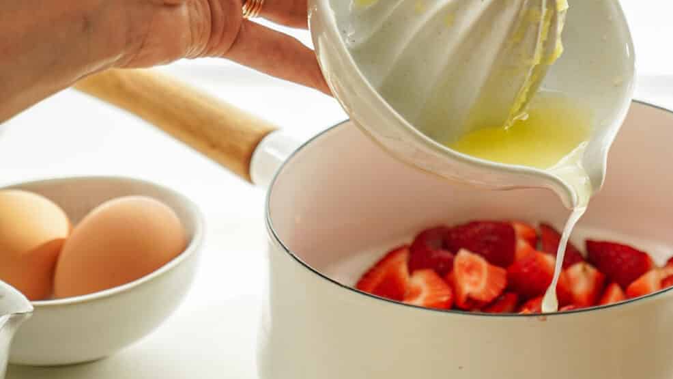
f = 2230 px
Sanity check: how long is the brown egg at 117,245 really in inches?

around 2.0 inches

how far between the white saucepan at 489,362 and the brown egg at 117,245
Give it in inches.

About 7.1 inches, straight-line.

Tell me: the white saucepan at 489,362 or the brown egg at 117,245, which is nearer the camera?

The white saucepan, by the look of it.

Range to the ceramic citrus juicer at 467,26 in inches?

It's 29.7 inches away.

